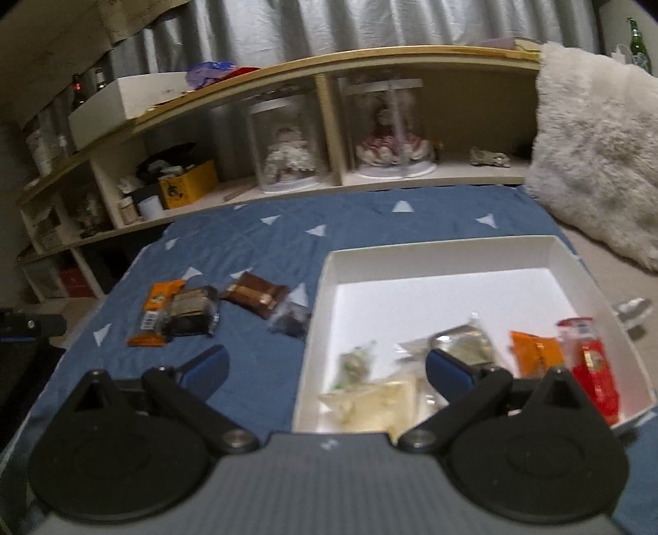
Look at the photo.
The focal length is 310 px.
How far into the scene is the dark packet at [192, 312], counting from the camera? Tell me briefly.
36.3cm from the camera.
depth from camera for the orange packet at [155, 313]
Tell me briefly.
37.2cm or so.
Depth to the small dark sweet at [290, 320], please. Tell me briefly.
Approximately 34.7cm.
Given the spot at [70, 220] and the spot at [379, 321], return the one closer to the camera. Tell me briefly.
The spot at [379, 321].
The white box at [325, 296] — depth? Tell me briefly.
35.0cm, roughly.
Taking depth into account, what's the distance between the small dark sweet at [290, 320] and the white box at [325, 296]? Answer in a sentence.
That's roughly 4.8cm.
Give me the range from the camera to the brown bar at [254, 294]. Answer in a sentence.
The brown bar at [254, 294] sits about 39.8cm away.
